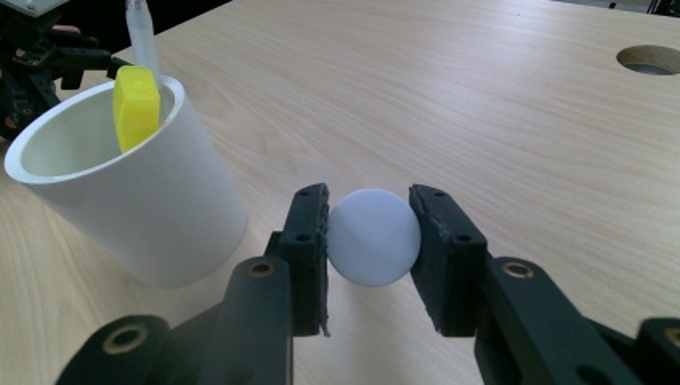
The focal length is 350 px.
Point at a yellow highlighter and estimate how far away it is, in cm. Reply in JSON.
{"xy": [135, 90], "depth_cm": 14.7}
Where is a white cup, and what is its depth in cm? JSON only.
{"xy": [149, 198], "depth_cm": 16.3}
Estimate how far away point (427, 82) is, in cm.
31.7
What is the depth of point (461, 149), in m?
0.25
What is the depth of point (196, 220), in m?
0.19
